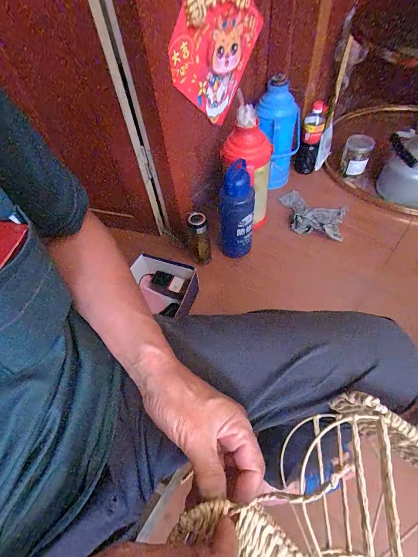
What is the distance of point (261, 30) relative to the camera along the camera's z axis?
2.503ft

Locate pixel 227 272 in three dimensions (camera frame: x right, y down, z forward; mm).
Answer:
(64, -20, 995)

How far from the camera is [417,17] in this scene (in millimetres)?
892

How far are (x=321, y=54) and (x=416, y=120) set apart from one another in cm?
55.1

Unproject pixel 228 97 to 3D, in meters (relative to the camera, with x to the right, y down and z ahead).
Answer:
(0.063, -0.578, 0.921)

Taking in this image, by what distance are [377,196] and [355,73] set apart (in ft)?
1.50

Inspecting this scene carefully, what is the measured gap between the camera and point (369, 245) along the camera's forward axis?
96.7 cm

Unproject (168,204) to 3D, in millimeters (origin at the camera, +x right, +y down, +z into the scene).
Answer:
(-130, -239, 931)

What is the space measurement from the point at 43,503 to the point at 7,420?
0.263ft

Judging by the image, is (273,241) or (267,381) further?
(273,241)

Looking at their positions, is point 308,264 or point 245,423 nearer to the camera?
point 245,423

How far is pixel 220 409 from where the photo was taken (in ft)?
0.90

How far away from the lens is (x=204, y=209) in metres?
0.89

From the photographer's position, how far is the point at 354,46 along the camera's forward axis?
871 mm

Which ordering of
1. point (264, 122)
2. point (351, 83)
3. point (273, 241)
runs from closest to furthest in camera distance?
point (264, 122)
point (273, 241)
point (351, 83)

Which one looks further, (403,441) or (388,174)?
(388,174)

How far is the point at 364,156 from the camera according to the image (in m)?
1.04

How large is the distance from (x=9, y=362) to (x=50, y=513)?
0.14 m

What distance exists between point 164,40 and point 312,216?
0.66 m

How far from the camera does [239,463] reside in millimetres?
267

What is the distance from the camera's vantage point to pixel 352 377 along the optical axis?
0.28 metres

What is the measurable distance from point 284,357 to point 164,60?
76.3cm

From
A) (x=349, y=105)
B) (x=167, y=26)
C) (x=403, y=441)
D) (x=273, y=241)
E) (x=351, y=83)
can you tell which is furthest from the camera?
(x=349, y=105)
